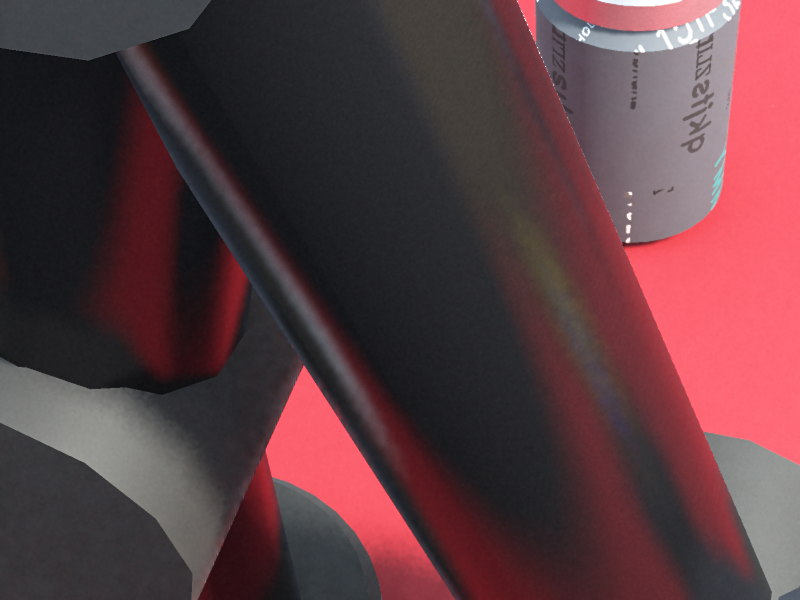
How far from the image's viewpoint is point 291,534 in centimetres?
51.4

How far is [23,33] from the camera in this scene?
24.1 centimetres

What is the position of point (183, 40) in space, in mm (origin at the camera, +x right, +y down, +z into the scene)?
(-35, -42, 252)

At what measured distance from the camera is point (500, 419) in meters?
0.307

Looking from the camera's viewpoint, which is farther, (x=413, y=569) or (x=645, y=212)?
(x=645, y=212)

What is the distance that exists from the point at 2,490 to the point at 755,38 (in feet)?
1.543

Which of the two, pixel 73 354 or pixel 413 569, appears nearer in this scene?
pixel 73 354

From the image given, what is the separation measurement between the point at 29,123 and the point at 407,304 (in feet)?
0.249

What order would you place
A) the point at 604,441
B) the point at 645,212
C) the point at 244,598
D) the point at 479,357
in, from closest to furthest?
the point at 479,357 → the point at 604,441 → the point at 244,598 → the point at 645,212

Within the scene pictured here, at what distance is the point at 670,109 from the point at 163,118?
33.9 centimetres

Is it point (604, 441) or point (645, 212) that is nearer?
point (604, 441)

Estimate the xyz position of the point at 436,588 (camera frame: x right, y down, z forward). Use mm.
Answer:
(13, 99, 536)

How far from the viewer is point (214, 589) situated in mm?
428

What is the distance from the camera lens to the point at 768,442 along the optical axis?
0.566 m

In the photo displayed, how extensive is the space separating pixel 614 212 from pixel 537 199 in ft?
1.098

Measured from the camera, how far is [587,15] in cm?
55.7

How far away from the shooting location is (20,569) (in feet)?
1.262

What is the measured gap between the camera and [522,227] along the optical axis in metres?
0.288

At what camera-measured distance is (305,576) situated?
50.3cm

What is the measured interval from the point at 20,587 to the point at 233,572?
0.061 meters

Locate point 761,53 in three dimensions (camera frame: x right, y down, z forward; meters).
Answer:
(0.164, -0.112, 0.710)

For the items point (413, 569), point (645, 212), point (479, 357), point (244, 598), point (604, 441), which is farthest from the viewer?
point (645, 212)
